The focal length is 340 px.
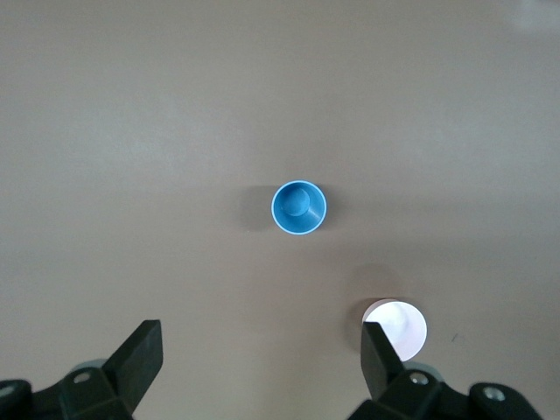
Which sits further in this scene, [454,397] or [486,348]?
[486,348]

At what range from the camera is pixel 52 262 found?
619 millimetres

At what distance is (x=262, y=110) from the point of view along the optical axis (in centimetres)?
60.0

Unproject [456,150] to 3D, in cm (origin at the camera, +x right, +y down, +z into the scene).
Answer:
(31.9, -11.5, 61.9)

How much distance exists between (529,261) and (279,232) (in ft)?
1.596

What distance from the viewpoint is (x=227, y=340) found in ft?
2.124

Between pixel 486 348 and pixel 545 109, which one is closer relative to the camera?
pixel 545 109

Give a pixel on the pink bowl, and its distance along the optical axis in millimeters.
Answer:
(395, 327), 647 millimeters

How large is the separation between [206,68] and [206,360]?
540mm

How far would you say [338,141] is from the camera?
61.1cm

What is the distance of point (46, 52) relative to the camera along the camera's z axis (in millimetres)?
577

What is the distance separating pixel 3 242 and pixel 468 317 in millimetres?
884

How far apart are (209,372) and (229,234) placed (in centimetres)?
27.5

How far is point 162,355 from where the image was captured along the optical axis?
15.5 cm

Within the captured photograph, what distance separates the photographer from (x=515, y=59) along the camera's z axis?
604mm

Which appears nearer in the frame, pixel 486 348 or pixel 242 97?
pixel 242 97

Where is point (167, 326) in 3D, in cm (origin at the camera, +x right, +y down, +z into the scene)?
(-21.8, 21.4, 64.0)

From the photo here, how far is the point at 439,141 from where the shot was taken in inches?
24.26
